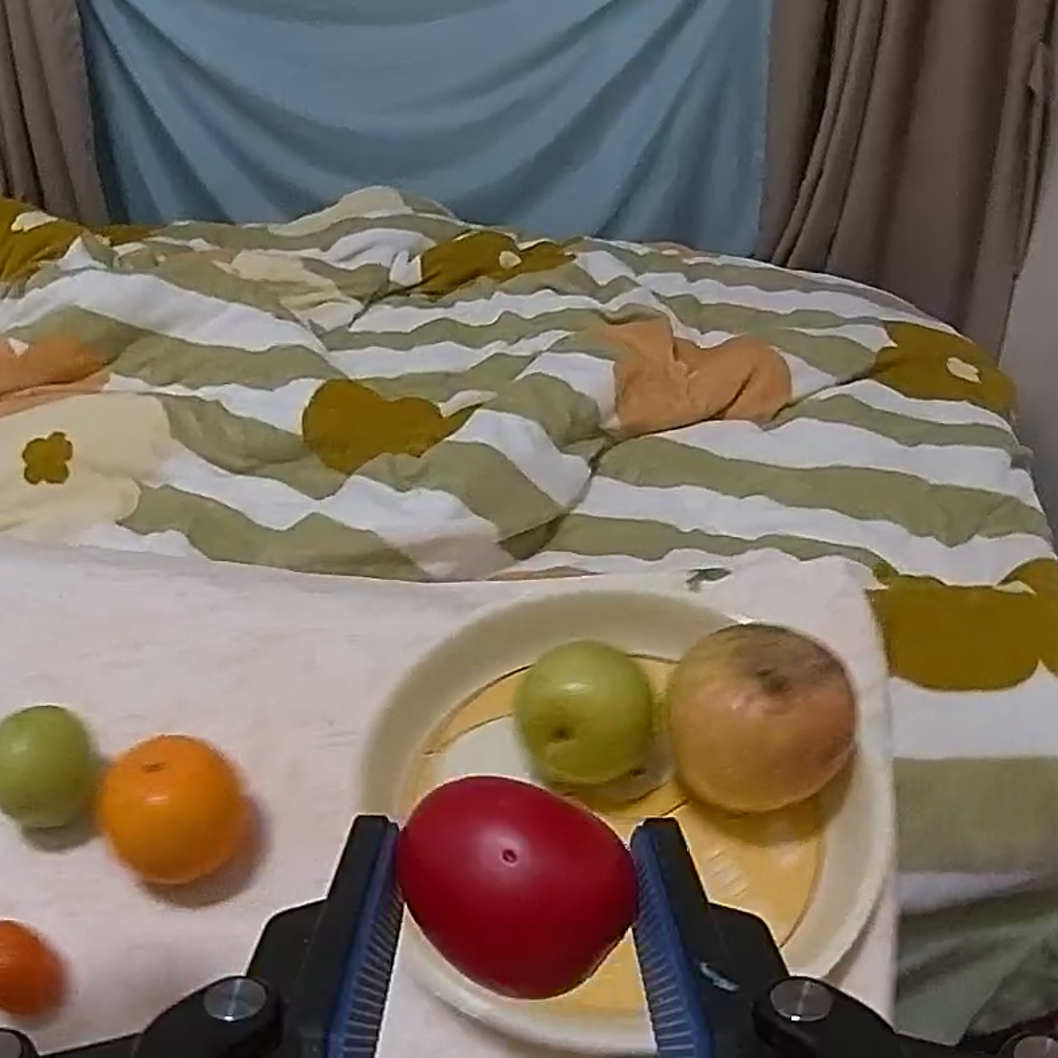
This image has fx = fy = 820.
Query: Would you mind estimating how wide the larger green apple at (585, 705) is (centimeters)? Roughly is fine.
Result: 5 centimeters
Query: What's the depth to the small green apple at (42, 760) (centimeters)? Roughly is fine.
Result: 29 centimeters
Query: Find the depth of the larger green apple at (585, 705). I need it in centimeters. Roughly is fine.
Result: 29 centimeters
